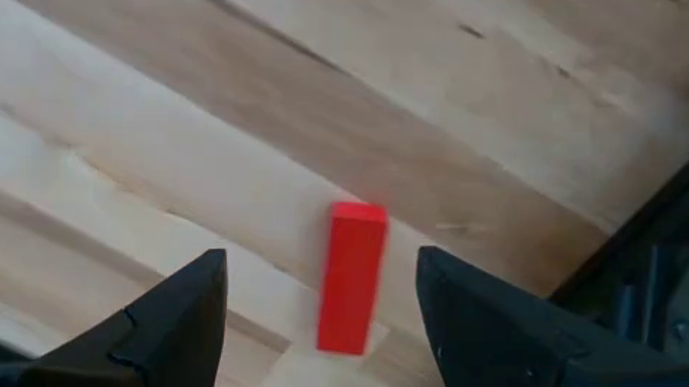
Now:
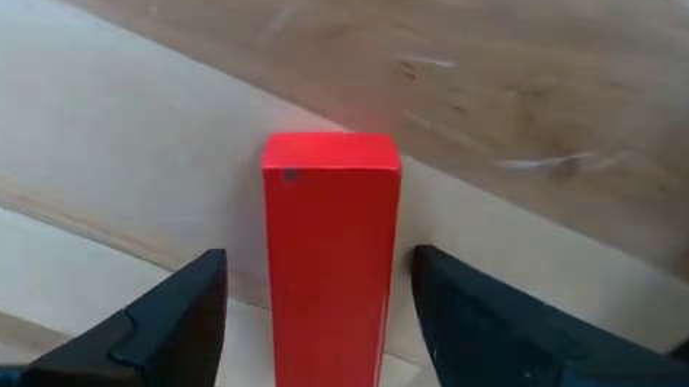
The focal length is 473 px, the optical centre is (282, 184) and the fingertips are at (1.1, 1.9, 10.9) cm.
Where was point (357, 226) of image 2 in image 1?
[369, 246]
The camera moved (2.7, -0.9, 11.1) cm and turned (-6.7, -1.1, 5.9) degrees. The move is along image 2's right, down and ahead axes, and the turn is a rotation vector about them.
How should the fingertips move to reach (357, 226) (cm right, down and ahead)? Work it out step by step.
Match in image 1: (369, 246)
Lens distortion: small
Without the rotation = (369, 246) rotated by (6.7, 1.1, -5.9) degrees = (381, 181)
Parallax in y = 181 - 226 = -45 px
Pixels from centre = 181 - 184 = -3 px
Depth = (focal length * move down - pixels from centre * move ahead) / parallax = (473 * (-0.9) - (-3) * 11.1) / (-45) = (-425.7 - (-33.3)) / (-45) = -392.4 / (-45) = 8.7 cm
Right of the camera = (x - centre x) * depth / focal length = (357 - 282) * 8.7 / 473 = 1.4 cm
Down from the camera = (y - centre y) * depth / focal length = (226 - 184) * 8.7 / 473 = 0.8 cm
Offset = (right, down, depth) - fingertips = (1.4, 0.8, 8.7) - (1.1, 1.9, 10.9) = (0.3, -1.1, -2.2) cm
Would closing now pinch that exact spot? maybe
